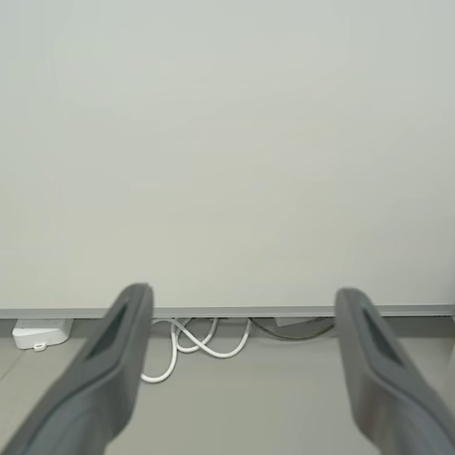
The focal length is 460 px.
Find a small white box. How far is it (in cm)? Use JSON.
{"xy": [38, 335], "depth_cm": 83.5}
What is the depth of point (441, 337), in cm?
75.9
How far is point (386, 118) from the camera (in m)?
0.56
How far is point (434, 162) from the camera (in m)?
0.59
